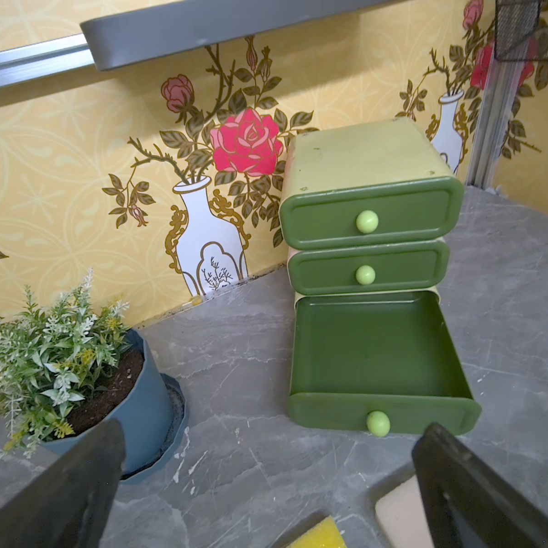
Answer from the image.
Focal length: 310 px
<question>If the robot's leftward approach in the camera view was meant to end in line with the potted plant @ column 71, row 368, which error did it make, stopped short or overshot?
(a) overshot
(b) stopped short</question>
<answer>b</answer>
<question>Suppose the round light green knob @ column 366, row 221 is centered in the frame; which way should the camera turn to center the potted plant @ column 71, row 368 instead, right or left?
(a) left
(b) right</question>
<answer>a</answer>
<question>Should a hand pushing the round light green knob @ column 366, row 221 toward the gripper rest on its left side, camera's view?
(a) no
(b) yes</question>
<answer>a</answer>
